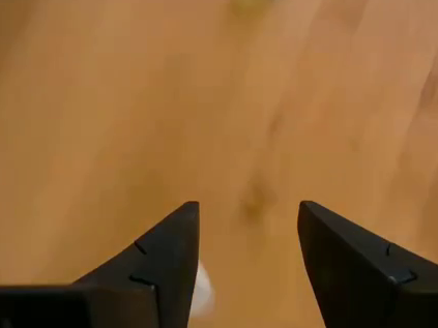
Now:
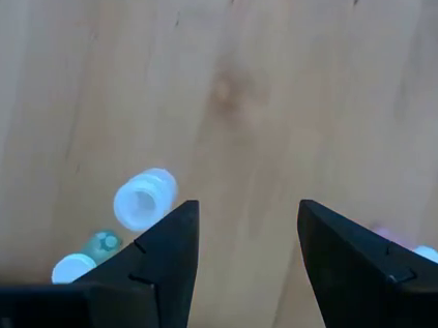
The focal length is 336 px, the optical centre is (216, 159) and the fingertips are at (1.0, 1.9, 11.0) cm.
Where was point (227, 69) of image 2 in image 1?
[257, 182]
